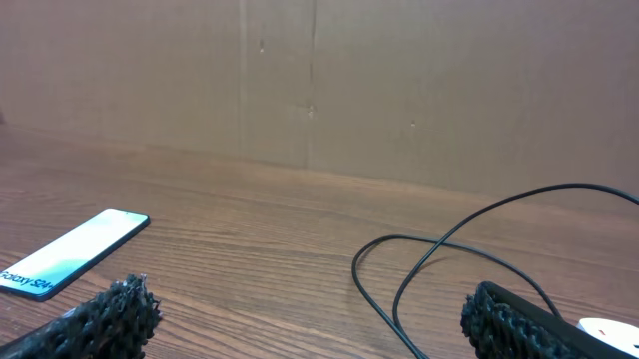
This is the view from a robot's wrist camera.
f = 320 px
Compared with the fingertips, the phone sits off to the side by 11.7 in left.
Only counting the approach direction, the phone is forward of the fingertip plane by 7.9 in.
